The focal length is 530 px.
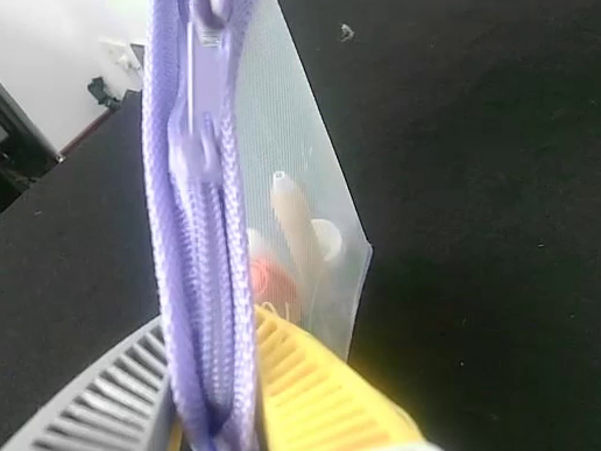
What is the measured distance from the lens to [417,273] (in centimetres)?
29.7

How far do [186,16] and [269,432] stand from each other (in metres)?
0.079

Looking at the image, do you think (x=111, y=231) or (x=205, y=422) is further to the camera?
(x=111, y=231)

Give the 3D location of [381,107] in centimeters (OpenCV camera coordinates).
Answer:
(5.8, -8.5, 38.7)

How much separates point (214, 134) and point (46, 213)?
0.380 metres

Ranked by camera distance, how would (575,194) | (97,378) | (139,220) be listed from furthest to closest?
1. (139,220)
2. (575,194)
3. (97,378)

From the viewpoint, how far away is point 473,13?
0.420 metres

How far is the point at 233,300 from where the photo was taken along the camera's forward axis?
0.344ft

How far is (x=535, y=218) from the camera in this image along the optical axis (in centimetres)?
29.8

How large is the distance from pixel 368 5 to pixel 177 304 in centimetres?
43.3

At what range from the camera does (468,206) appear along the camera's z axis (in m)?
0.315

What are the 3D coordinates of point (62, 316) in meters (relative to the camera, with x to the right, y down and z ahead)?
(-0.164, 0.063, 0.356)

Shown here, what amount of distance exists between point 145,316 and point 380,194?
0.169m

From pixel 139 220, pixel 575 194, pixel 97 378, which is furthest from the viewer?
pixel 139 220

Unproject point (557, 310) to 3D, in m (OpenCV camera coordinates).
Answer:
(0.122, 0.040, 0.264)

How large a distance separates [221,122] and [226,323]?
3.9cm

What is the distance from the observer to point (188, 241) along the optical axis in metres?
0.102

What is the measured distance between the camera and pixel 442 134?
35.4cm

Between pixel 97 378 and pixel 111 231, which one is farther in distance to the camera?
pixel 111 231

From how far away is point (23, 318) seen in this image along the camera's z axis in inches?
14.40

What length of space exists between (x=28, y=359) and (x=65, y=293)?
0.050m

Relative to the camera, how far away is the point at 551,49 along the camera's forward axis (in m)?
0.372

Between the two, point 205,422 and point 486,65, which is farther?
point 486,65
